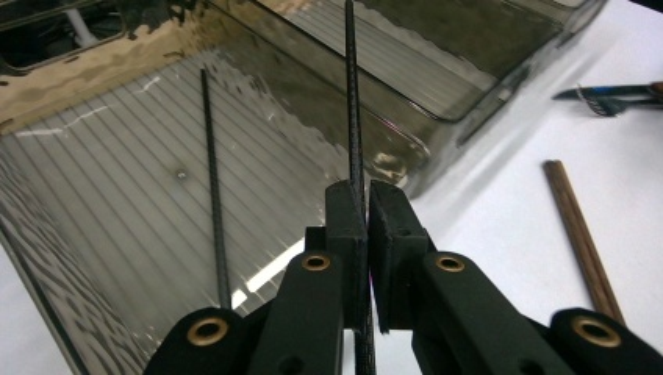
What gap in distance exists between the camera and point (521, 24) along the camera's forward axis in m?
0.27

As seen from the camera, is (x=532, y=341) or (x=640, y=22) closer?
(x=532, y=341)

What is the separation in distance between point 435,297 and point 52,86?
0.31m

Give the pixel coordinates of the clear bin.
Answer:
(118, 194)

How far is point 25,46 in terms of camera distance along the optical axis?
0.744 feet

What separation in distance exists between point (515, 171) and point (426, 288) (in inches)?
9.04

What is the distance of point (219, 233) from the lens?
0.21m

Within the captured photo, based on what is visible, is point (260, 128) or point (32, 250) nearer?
point (32, 250)

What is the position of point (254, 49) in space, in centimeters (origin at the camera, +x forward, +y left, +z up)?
(22.0, 5.0, 9.0)

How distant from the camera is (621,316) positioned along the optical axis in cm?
20.0

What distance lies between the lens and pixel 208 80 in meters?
0.28

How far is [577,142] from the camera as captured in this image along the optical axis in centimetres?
28.2

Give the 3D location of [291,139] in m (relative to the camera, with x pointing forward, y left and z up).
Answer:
(0.251, 0.030, 0.035)

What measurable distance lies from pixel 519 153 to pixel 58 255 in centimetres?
30.9

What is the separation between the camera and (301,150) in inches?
9.85

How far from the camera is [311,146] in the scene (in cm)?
23.6

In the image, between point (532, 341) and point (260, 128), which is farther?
point (260, 128)
